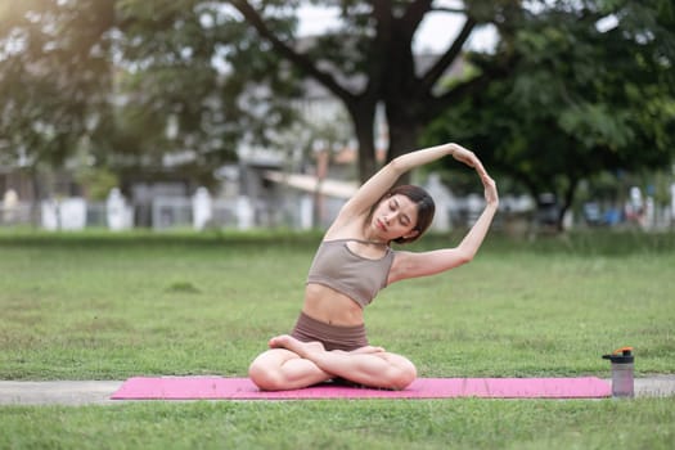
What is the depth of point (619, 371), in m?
5.840
